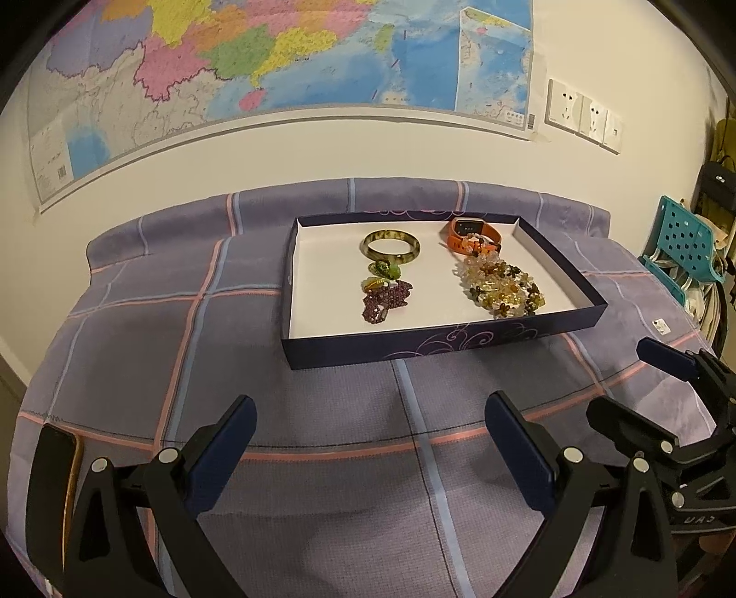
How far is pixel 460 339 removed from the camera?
19.5 centimetres

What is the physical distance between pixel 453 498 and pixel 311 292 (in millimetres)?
200

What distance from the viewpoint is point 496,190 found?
1.299 feet

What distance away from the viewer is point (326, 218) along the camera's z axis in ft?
1.013

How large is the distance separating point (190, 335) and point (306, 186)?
0.259 meters

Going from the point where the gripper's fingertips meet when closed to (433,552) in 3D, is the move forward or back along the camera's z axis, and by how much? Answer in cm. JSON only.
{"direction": "back", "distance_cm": 2.4}

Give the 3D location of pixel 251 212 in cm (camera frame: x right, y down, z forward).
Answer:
(-16.5, -14.8, 35.3)

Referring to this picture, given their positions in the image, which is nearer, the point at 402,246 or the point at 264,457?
the point at 264,457

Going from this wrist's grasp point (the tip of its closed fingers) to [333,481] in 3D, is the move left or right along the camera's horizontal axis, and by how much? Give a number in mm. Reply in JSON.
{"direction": "left", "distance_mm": 19}

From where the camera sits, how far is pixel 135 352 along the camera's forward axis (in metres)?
0.187

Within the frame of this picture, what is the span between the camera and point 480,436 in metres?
0.158

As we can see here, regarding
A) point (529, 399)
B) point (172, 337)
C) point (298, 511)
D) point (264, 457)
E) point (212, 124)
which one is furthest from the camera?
point (212, 124)

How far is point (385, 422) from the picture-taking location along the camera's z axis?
0.166m

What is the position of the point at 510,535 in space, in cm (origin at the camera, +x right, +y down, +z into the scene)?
(8.0, 12.3, 10.8)

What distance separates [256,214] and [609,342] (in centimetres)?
46.5

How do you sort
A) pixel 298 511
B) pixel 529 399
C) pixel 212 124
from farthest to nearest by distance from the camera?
pixel 212 124 > pixel 529 399 > pixel 298 511

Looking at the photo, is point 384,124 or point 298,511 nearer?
point 298,511

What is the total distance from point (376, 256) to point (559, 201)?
415 mm

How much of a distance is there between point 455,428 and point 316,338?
0.344ft

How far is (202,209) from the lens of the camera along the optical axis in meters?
0.336

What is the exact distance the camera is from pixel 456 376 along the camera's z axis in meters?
0.191

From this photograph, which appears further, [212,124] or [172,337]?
[212,124]

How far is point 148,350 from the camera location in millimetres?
191

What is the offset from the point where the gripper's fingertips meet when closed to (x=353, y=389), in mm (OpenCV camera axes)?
(-10, 13, 52)

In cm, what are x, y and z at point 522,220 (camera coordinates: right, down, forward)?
(21.2, -13.4, 33.1)

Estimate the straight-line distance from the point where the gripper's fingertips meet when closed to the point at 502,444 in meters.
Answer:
0.066

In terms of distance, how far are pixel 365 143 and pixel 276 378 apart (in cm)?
33.0
